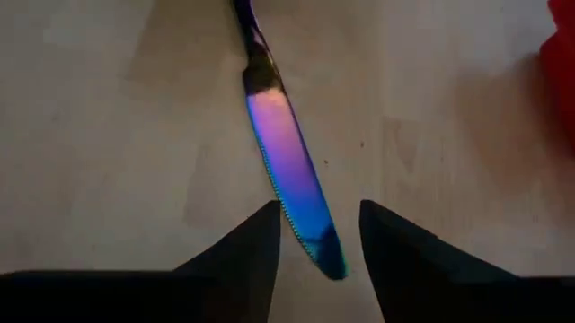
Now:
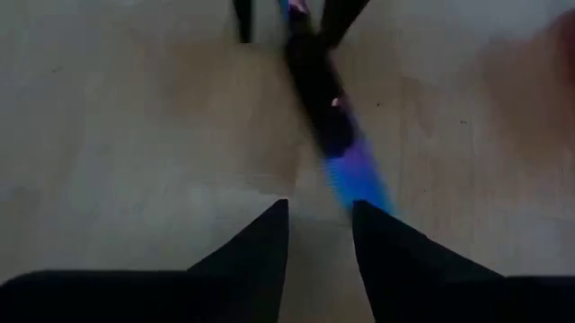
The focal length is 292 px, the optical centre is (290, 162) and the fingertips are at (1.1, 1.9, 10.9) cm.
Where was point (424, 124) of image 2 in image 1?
[405, 159]
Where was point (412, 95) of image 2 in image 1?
[393, 133]
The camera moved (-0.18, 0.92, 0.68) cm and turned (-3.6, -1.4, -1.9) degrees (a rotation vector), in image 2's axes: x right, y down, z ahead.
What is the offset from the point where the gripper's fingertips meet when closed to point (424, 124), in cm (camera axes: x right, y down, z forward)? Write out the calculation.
Match in image 1: (405, 159)
Lens distortion: small
Without the rotation = (405, 159) rotated by (3.6, 1.4, 1.9) degrees = (414, 144)
Shift in y = 144 - 124 = 20 px
Pixels from centre = 144 - 162 = -18 px
Depth = (focal length × move down - pixels from centre × move ahead) / shift = (292 × 0.92 - (-18) × 0.68) / 20 = (268.64 - (-12.24)) / 20 = 280.88 / 20 = 14.0 cm
Right of the camera = (x - centre x) × depth / focal length = (424 - 290) × 14.0 / 292 = 6.4 cm
Down from the camera = (y - centre y) × depth / focal length = (124 - 162) × 14.0 / 292 = -1.8 cm
From the fingertips = (right, down, depth) - fingertips = (6.4, -1.8, 14.0) - (1.1, 1.9, 10.9) = (5.3, -3.7, 3.1) cm
Would the fingertips close on that exact spot? no
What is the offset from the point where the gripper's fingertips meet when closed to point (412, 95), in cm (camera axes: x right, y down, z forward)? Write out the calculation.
Match in image 1: (393, 133)
Lens distortion: small
Without the rotation = (393, 133) rotated by (3.6, 1.4, 1.9) degrees = (403, 118)
Shift in y = 118 - 95 = 23 px
Pixels from centre = 118 - 162 = -44 px
Depth = (focal length × move down - pixels from centre × move ahead) / shift = (292 × 0.92 - (-44) × 0.68) / 23 = (268.64 - (-29.92)) / 23 = 298.56 / 23 = 13.0 cm
Right of the camera = (x - centre x) × depth / focal length = (412 - 290) × 13.0 / 292 = 5.4 cm
Down from the camera = (y - centre y) × depth / focal length = (95 - 162) × 13.0 / 292 = -3.0 cm
From the fingertips = (right, down, depth) - fingertips = (5.4, -3.0, 13.0) - (1.1, 1.9, 10.9) = (4.3, -4.9, 2.1) cm
Would the fingertips close on that exact spot? no
